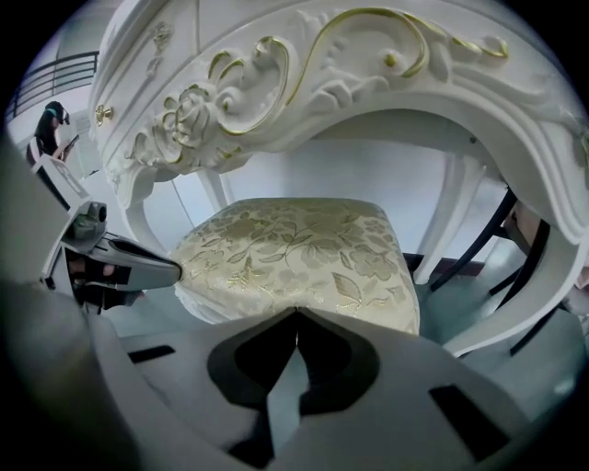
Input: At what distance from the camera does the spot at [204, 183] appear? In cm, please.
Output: Along the camera's viewing axis, the spot at [204, 183] is 51.2 centimeters out.
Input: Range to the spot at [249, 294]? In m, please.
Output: In this image, the depth of the spot at [249, 294] is roughly 0.121 meters.
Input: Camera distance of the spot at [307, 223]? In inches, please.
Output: The distance from the camera to the spot at [307, 223] is 6.8 inches.
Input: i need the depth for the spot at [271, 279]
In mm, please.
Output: Measured from the camera, the spot at [271, 279] is 126 millimeters away.
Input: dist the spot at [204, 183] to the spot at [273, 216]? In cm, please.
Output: The spot at [204, 183] and the spot at [273, 216] sit about 51.9 centimeters from each other.
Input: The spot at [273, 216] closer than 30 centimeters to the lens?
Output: yes
